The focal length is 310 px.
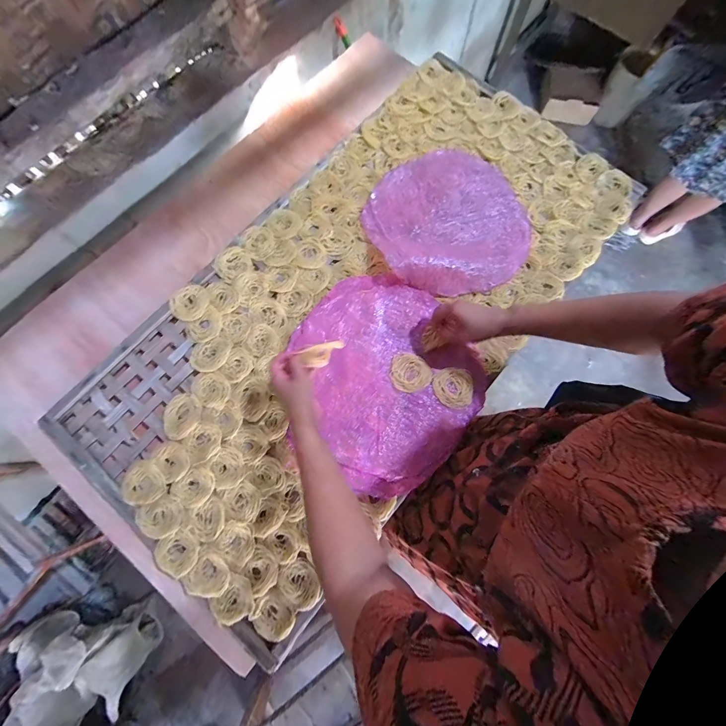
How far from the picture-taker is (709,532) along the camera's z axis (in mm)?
169

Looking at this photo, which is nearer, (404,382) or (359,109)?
(404,382)

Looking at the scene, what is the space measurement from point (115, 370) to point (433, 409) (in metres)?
0.626

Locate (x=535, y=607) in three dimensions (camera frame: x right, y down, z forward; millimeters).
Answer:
(121, 172, 221)

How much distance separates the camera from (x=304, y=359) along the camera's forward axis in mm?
515

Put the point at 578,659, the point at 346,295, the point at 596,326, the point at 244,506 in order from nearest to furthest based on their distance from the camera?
the point at 578,659 → the point at 596,326 → the point at 244,506 → the point at 346,295

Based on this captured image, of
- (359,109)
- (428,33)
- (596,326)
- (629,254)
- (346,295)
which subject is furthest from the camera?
(629,254)

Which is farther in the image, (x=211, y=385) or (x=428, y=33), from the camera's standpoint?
(x=428, y=33)

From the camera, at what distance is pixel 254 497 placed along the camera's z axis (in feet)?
1.869

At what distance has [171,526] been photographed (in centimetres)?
55.4

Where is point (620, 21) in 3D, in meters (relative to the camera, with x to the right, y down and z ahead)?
(0.991, -1.315, 1.209)

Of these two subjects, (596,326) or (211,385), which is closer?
(596,326)

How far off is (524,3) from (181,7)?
1.804 m

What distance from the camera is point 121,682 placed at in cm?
106.5

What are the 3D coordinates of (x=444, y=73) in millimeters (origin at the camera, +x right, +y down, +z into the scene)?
(207, -733, 795)

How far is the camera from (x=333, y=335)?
2.031 feet

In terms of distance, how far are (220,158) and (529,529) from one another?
958mm

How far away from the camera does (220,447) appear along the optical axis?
0.583 metres

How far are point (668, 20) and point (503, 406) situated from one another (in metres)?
1.560

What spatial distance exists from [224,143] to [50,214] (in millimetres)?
423

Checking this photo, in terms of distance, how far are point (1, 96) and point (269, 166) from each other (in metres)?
0.471

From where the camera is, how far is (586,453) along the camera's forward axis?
278 millimetres

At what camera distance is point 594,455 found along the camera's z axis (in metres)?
0.272
